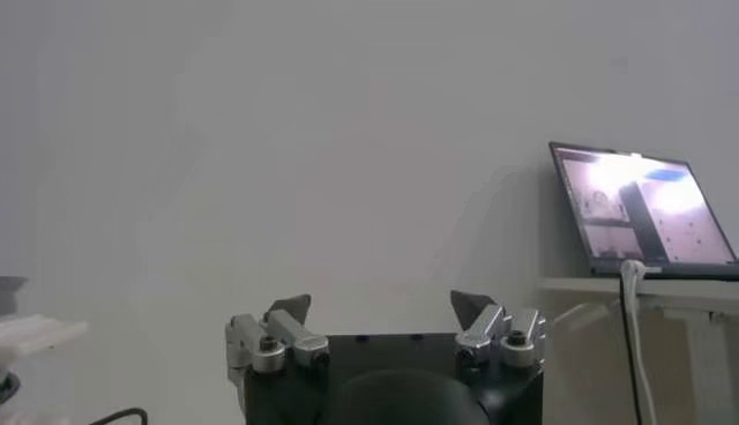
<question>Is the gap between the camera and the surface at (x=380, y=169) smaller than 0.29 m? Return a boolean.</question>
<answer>False</answer>
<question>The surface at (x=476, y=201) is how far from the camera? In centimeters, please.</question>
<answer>Approx. 60.6 cm.</answer>
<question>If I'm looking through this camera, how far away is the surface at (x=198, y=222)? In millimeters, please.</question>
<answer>Approx. 502 mm.</answer>
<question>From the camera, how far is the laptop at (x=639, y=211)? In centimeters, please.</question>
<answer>Approx. 62.9 cm.</answer>
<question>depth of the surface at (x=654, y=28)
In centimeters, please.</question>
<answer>Approx. 75.5 cm.</answer>
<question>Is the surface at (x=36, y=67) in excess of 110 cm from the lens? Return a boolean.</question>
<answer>False</answer>
